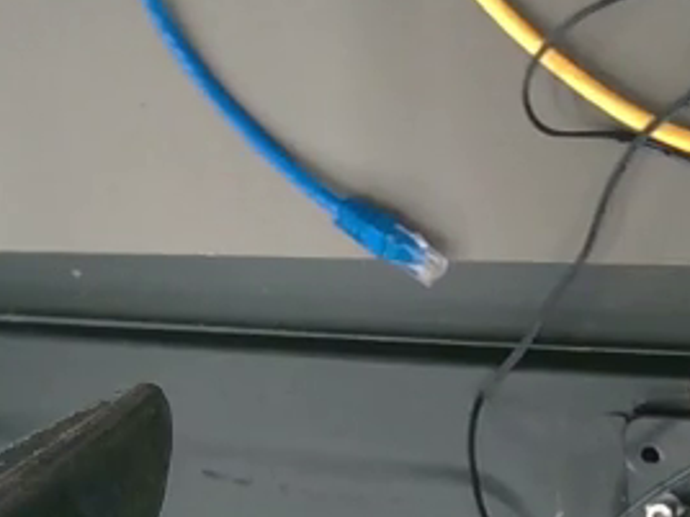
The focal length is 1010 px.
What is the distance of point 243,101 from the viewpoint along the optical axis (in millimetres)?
379

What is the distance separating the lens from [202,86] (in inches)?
14.92

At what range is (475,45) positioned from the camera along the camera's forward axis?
32.5cm

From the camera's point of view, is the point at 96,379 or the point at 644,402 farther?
the point at 96,379

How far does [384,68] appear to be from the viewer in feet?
1.131

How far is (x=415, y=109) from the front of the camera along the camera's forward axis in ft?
1.130

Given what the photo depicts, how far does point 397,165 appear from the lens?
1.167 ft

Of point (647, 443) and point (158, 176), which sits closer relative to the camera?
point (647, 443)

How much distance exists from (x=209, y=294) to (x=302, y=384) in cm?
5.4

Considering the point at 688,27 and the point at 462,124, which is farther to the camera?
the point at 462,124

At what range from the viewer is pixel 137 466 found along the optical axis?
139 mm

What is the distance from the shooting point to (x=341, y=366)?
15.63 inches

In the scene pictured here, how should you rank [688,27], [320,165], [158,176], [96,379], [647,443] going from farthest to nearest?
[96,379] > [158,176] > [320,165] > [647,443] > [688,27]

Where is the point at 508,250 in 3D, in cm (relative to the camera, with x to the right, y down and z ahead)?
(5.7, -0.3, 34.5)

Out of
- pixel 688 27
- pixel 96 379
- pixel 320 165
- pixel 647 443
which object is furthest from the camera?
pixel 96 379

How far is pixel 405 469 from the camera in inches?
15.61

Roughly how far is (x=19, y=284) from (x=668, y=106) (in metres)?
0.307

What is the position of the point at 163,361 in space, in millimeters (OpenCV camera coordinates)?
(-75, 44, 443)

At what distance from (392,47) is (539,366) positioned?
0.122 m

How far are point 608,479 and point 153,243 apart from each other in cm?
20.4

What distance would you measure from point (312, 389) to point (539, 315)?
105 millimetres

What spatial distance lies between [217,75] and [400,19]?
7.9cm

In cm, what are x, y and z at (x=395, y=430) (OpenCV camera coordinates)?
(2.0, 6.7, 39.4)
